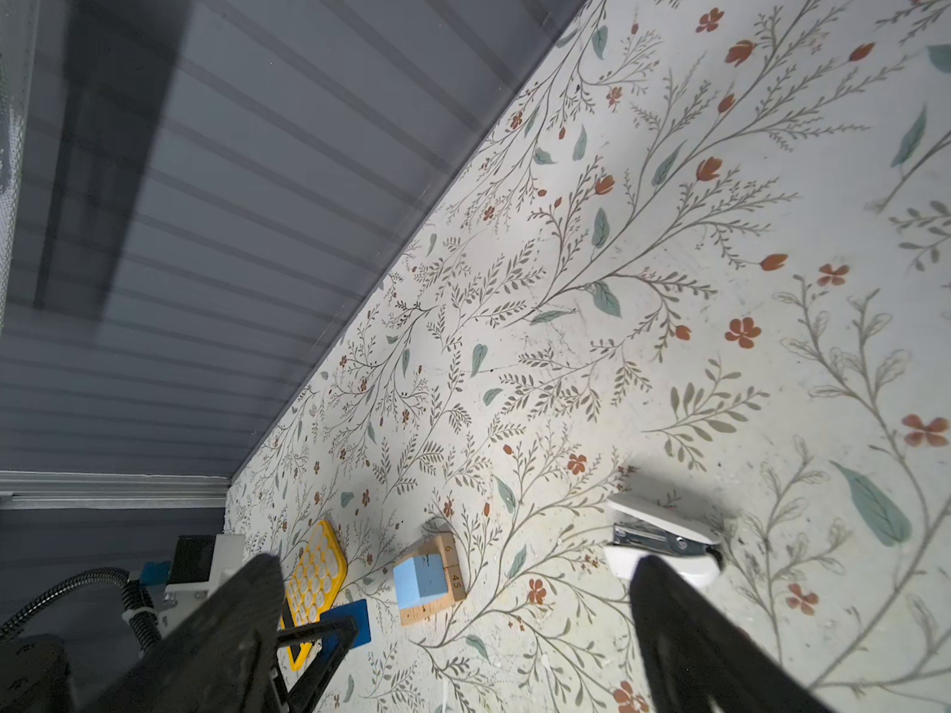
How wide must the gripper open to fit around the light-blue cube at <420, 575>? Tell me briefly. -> Roughly 4.1 cm.
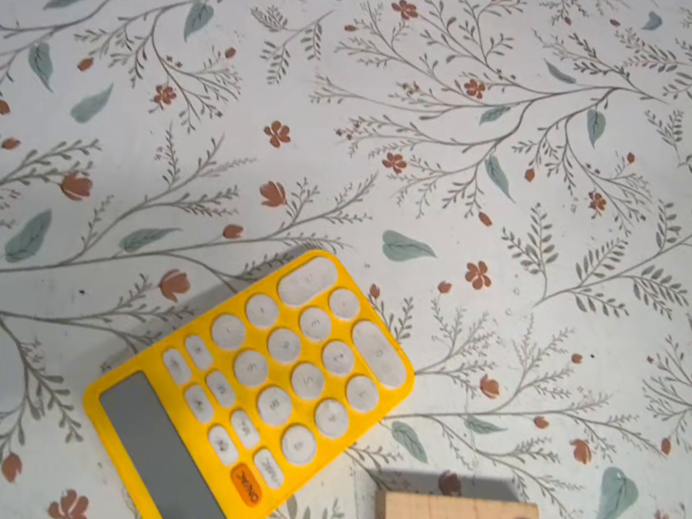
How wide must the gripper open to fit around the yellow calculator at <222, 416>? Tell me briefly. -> Roughly 8.6 cm.
